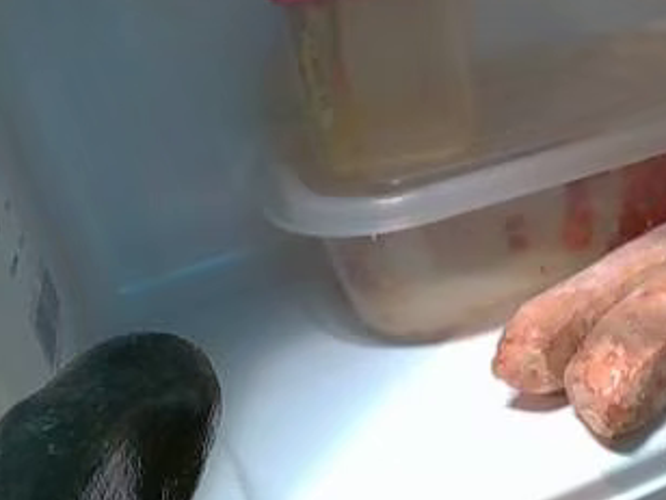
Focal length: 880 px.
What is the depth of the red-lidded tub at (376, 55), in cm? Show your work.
Physical size ≈ 5.4 cm
Edges: (302, 70), (469, 37)
Size in pixels = √((469 − 302)² + (70 − 37)²) = 170 px
Distance from the camera = focal length × physical size / size in pixels = 880 × 5.4 / 170 = 28.0 cm
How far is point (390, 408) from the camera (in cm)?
27.2
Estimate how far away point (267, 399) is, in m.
0.29
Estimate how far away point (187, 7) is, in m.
0.34
